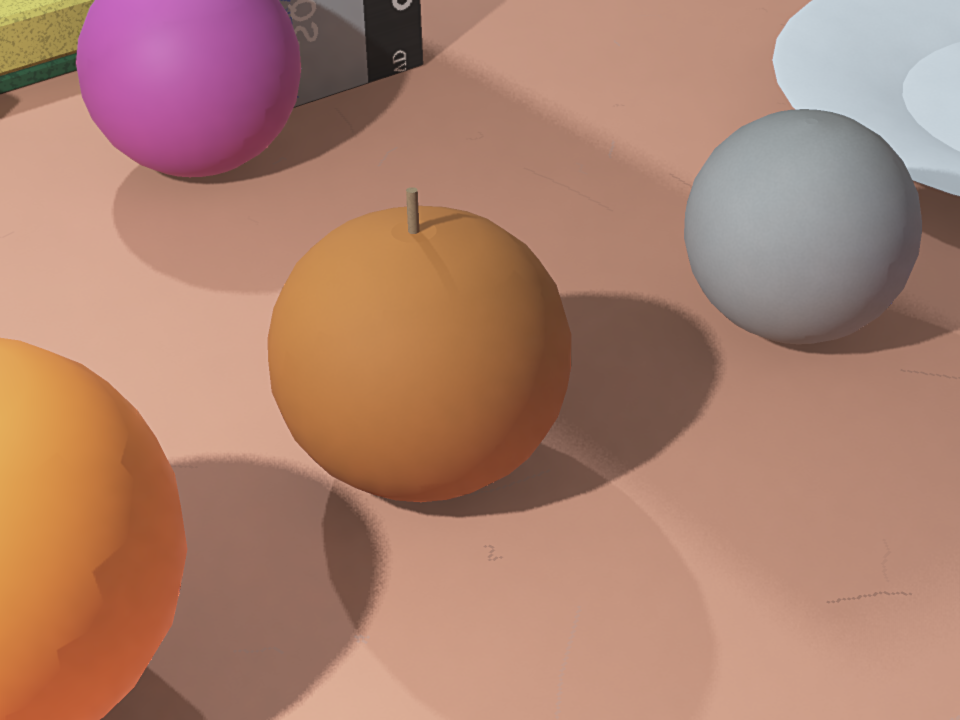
grip width for the ball at x=803, y=226: 5.8 centimetres
lens-to-ball at x=803, y=226 distance: 41.4 centimetres
